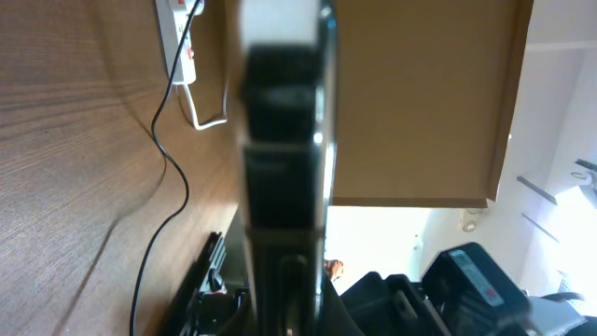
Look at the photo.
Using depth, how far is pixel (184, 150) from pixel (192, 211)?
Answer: About 11.5 cm.
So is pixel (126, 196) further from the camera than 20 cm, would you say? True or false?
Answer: True.
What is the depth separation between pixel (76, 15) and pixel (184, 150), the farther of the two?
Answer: About 23.8 cm.
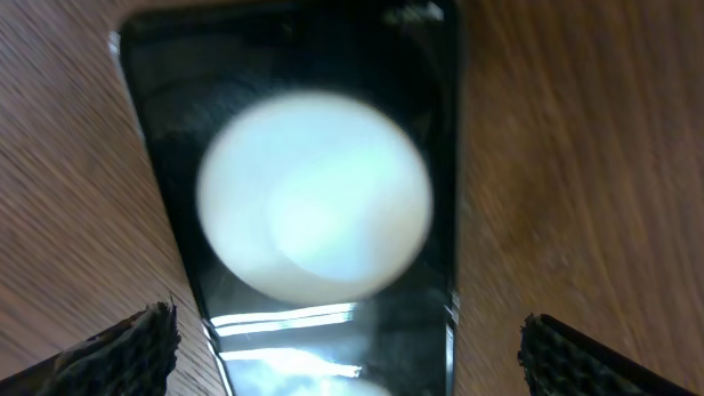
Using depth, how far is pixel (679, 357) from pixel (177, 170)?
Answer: About 18.3 cm.
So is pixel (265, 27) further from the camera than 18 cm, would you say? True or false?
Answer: False.
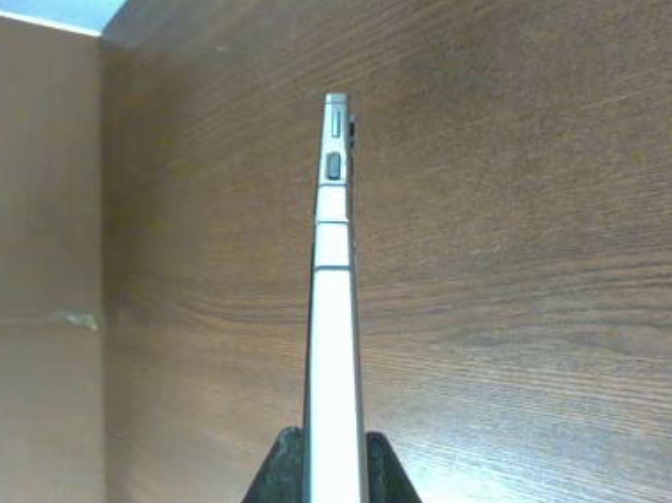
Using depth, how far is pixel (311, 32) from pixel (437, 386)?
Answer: About 26.8 cm.
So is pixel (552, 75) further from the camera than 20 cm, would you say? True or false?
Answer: True.
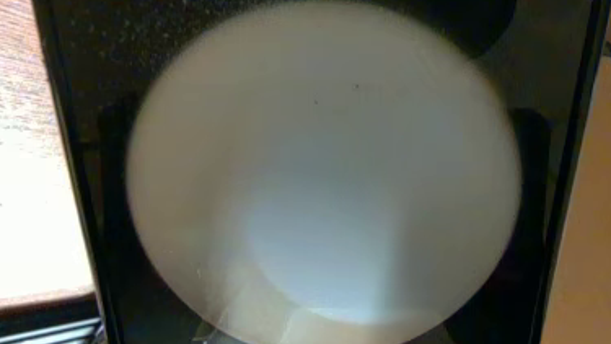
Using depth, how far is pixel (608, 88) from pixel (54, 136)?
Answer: About 85.7 cm.
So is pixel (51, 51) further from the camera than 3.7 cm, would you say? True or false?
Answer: True.
